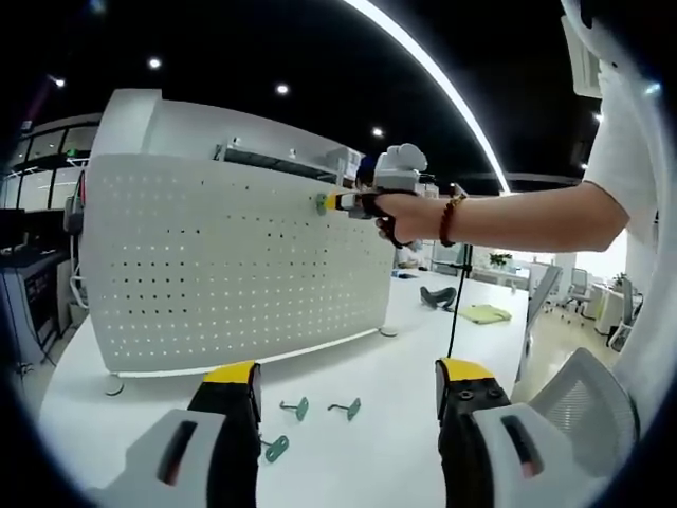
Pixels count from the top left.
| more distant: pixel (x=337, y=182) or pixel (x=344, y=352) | pixel (x=337, y=182) |
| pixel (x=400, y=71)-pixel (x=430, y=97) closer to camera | pixel (x=400, y=71) |
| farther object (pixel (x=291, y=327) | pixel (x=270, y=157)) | pixel (x=270, y=157) |
